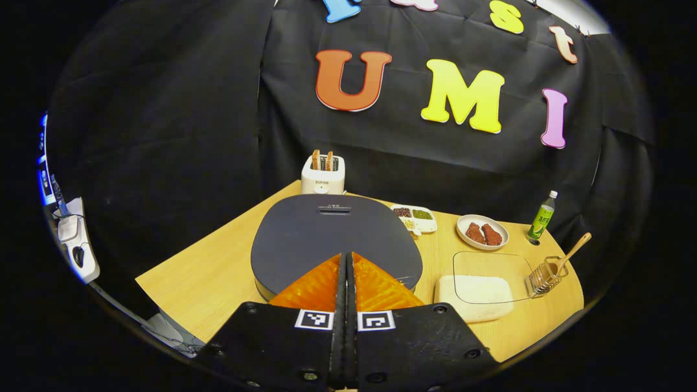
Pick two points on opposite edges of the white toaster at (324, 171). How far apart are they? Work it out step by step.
Physical span ≈ 11.9 cm
Edges: (302, 171), (344, 172)
Span in pixels = sqrt((344 - 302)^2 + (172 - 171)^2) = 42 px
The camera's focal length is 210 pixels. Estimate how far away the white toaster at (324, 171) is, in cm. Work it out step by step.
Distance from the camera = focal length * physical span / span in pixels = 210 * 11.9 / 42 = 59.5 cm
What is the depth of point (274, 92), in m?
0.817
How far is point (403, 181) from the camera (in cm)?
80.5
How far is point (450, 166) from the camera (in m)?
0.747
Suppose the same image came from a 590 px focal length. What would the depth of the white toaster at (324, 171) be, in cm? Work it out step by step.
Distance from the camera = focal length * physical span / span in pixels = 590 * 11.9 / 42 = 167.2 cm
